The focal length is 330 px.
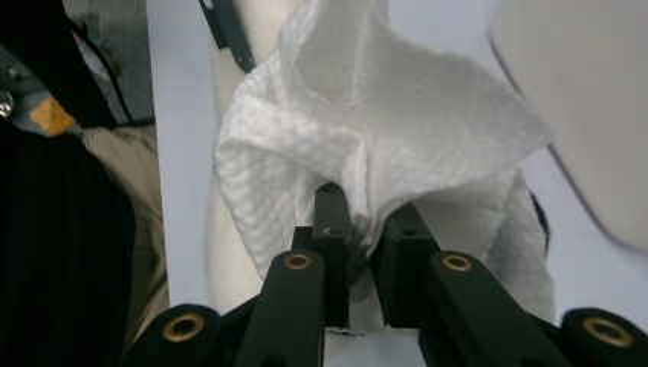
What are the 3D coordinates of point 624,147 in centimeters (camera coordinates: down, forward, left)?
(-2.3, 21.4, -19.5)

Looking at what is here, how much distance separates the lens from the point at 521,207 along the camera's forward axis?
95 millimetres

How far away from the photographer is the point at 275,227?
113 millimetres

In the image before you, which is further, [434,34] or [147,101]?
[147,101]

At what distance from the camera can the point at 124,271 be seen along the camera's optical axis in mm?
347

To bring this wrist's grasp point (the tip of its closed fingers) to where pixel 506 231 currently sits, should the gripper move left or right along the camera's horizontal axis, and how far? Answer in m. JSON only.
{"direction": "right", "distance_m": 0.047}

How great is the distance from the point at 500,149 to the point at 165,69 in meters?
0.337

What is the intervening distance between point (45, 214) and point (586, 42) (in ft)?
1.504

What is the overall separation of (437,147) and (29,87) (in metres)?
1.609

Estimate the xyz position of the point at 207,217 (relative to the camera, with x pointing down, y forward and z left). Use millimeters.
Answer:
(28, 267, 94)

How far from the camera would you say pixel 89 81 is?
1.639 feet

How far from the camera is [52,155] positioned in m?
0.348

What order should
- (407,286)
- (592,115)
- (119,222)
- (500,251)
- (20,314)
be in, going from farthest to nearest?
(119,222) > (20,314) > (592,115) > (500,251) > (407,286)

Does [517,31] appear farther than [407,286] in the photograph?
Yes

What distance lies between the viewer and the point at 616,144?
0.219m

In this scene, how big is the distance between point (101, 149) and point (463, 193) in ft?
1.432

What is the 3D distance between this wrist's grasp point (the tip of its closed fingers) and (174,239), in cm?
19.9

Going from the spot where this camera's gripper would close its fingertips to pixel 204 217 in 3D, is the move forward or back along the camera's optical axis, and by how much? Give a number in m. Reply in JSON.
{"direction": "forward", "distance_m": 0.155}

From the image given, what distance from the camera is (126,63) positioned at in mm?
1244

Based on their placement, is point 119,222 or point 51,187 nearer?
point 51,187

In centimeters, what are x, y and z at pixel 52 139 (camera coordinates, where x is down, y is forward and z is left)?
(-5.0, 38.0, 31.3)

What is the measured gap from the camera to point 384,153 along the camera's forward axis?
9.5 centimetres

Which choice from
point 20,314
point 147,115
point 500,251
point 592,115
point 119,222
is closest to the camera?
point 500,251

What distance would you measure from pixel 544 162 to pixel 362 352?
0.697 feet

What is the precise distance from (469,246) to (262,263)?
69mm

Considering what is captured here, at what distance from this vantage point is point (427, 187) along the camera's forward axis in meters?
0.086

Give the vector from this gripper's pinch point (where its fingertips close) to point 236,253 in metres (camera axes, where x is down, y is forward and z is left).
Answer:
(0.045, 0.132, 0.074)
